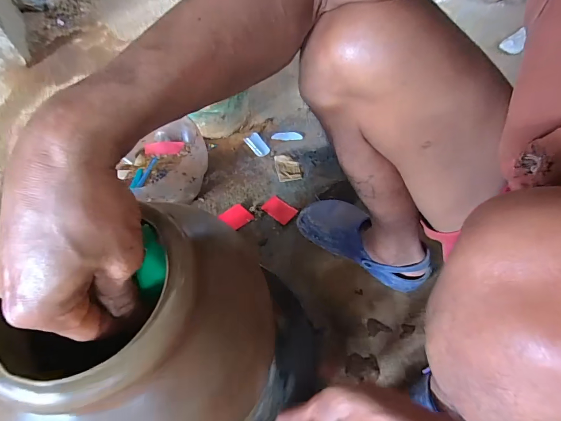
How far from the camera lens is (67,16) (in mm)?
1218

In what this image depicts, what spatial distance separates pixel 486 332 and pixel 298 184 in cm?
63.3

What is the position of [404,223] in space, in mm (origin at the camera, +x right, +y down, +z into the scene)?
(173, 19, 462)

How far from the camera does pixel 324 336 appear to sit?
58.9 centimetres

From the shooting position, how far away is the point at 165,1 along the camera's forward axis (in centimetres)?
125.6

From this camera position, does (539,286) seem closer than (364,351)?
Yes

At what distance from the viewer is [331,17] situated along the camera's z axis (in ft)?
0.84

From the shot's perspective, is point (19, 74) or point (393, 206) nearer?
point (393, 206)

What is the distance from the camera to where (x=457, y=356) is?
0.16m

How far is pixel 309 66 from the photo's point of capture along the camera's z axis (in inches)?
11.24

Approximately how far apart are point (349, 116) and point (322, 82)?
0.04 m

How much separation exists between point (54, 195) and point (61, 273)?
4.0 centimetres

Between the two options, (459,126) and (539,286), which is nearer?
(539,286)

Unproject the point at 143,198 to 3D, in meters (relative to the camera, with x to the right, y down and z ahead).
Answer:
(-0.257, -0.022, 0.622)

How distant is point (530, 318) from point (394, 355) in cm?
48.5

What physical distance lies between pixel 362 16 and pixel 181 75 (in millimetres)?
137

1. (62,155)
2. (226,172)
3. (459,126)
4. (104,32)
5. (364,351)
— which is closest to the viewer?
(62,155)

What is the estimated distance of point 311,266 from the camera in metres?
0.66

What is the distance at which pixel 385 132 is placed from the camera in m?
0.30

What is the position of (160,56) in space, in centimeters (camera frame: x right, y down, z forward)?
(-7.0, -9.0, 19.4)

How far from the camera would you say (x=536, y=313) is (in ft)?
0.43

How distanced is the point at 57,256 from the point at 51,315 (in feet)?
0.12

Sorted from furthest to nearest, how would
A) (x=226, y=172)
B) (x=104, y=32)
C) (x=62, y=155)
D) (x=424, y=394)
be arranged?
(x=104, y=32), (x=226, y=172), (x=424, y=394), (x=62, y=155)
